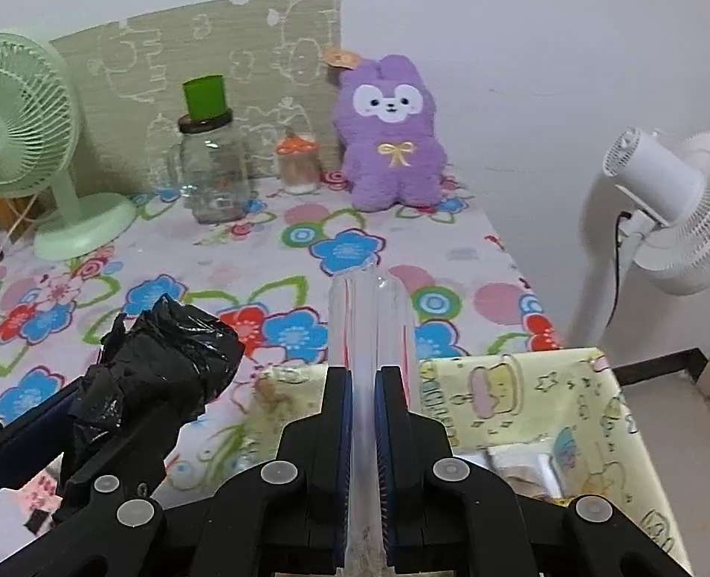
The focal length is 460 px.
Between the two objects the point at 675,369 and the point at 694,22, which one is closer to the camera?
the point at 694,22

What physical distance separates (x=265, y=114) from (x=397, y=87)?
0.203 metres

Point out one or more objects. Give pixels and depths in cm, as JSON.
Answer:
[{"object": "yellow patterned storage box", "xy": [550, 389], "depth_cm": 24.5}, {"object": "white floor fan", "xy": [683, 210], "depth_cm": 56.1}]

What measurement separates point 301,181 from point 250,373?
33.7 cm

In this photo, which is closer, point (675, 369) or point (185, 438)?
point (185, 438)

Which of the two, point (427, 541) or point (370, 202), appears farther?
point (370, 202)

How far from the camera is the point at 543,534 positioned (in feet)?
0.218

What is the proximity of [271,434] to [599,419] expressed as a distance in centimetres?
17.6

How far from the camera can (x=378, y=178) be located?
554 millimetres

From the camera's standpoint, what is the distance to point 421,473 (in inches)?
3.18

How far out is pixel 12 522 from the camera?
0.243 m

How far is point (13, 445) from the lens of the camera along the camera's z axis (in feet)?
0.329

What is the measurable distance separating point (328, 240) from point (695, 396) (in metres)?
1.279

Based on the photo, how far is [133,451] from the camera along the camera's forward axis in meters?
0.115

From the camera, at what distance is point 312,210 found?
0.588m

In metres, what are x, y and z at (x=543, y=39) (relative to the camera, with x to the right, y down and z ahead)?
(0.292, -0.382, 0.588)

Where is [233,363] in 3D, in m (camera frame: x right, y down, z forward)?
(-0.043, 0.027, 0.159)

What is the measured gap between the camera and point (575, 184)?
2.443 ft
